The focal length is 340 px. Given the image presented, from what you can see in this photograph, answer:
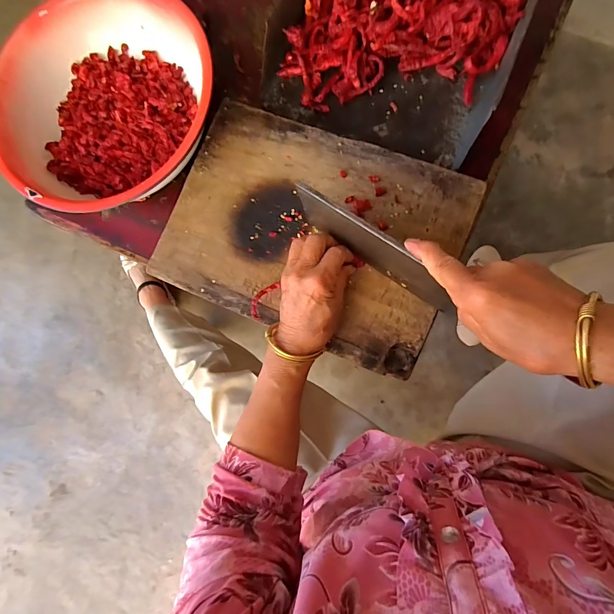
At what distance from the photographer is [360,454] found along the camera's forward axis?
0.451 meters

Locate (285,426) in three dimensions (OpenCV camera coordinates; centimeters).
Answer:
(-2.0, 11.8, 33.9)

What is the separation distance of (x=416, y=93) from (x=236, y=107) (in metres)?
0.230

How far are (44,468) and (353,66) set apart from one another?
3.811ft

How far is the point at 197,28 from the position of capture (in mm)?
405

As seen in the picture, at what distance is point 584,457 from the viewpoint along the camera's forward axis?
346mm

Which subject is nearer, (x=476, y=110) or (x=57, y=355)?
(x=476, y=110)

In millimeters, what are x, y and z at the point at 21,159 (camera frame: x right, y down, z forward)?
(-352, -183, 446)

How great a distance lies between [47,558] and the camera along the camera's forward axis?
861 millimetres

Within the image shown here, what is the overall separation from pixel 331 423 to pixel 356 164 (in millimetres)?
376

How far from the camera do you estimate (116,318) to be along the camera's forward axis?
936mm

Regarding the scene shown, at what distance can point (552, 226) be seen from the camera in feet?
2.524

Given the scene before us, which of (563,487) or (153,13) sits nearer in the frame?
(563,487)

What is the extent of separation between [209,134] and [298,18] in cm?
18.1

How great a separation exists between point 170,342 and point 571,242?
0.904 metres

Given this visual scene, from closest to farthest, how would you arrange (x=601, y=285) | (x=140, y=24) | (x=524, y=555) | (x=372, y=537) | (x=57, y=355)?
(x=524, y=555) → (x=372, y=537) → (x=601, y=285) → (x=140, y=24) → (x=57, y=355)

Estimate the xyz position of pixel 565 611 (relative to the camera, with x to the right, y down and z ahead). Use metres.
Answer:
(0.141, 0.165, 0.179)

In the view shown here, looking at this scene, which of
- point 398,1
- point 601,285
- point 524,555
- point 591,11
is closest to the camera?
point 524,555

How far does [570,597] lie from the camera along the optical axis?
0.182m

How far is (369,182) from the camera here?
40.4 centimetres

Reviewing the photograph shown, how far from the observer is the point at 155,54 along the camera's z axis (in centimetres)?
48.1

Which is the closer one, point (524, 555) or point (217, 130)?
point (524, 555)

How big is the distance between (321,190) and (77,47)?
0.395m
